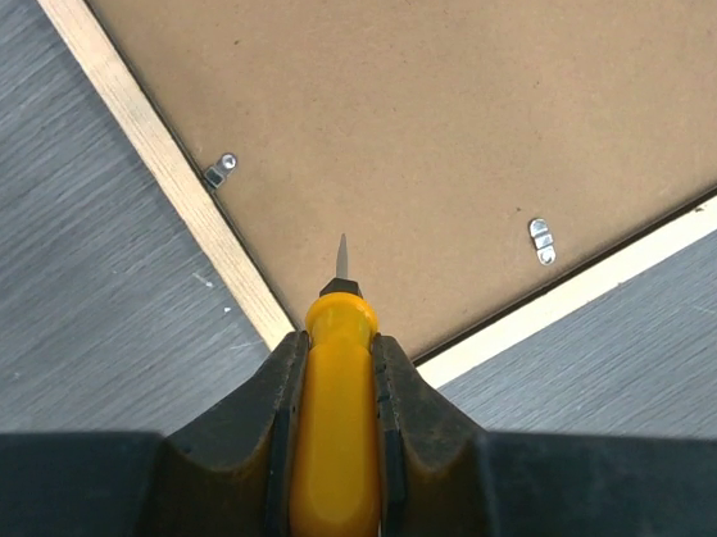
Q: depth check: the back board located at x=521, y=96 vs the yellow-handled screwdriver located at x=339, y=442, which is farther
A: the back board
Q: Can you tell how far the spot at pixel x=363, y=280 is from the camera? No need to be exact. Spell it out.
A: twenty-six centimetres
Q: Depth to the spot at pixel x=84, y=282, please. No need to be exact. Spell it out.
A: twenty-five centimetres
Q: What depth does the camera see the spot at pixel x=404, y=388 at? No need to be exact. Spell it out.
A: ten centimetres
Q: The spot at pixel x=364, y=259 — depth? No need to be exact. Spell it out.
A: twenty-six centimetres
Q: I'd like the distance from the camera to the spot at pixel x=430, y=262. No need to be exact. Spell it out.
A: twenty-six centimetres
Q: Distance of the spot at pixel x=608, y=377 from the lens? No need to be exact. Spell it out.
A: twenty-nine centimetres
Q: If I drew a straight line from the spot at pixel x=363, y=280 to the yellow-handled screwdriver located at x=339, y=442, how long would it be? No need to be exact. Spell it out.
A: seventeen centimetres
